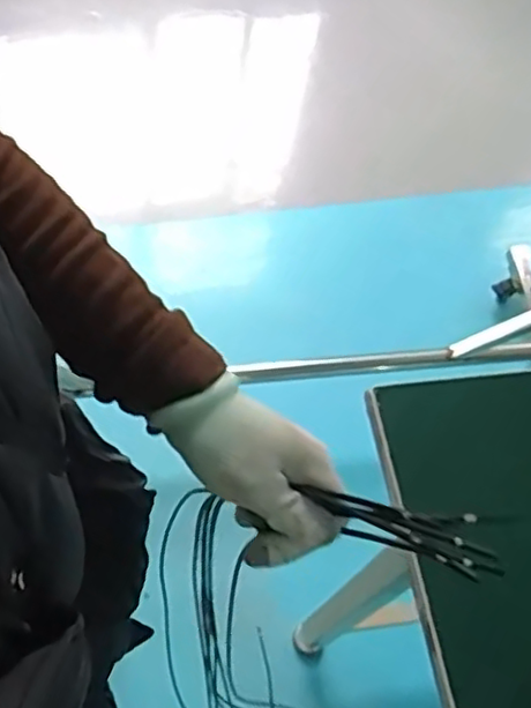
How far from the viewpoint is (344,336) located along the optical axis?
164.1cm

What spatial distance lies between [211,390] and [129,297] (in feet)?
0.222

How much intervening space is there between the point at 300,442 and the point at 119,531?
0.430 ft

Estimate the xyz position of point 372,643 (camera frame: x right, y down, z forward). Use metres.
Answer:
(0.166, 0.461, 1.156)

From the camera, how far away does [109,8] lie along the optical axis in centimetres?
203.7

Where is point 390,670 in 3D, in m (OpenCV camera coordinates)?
(0.193, 0.496, 1.140)

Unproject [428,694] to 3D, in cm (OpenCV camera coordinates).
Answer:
(24.2, 51.3, 109.9)

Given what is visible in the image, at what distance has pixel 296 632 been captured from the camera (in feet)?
3.981

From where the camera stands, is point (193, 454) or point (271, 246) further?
point (271, 246)

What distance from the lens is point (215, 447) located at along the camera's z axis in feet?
1.261

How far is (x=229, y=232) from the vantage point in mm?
1680

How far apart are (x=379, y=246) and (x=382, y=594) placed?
81.3 cm

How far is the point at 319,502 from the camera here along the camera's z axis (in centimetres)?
39.2

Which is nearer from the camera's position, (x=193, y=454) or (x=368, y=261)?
(x=193, y=454)

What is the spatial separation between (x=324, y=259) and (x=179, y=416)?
131.1cm

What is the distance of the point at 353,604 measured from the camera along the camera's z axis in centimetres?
113.1

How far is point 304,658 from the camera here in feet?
3.966

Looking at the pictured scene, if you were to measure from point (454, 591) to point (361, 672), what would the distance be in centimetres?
55.9

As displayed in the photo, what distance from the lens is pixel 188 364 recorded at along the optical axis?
38.8cm

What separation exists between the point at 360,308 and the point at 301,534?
1292mm
